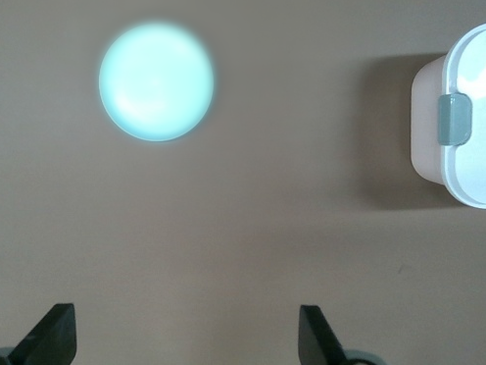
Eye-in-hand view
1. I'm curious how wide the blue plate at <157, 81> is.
That'd be about 18.7 cm.
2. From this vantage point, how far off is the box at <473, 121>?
The box at <473, 121> sits about 48.0 cm away.
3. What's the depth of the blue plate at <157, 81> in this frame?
I'd say 62.1 cm.
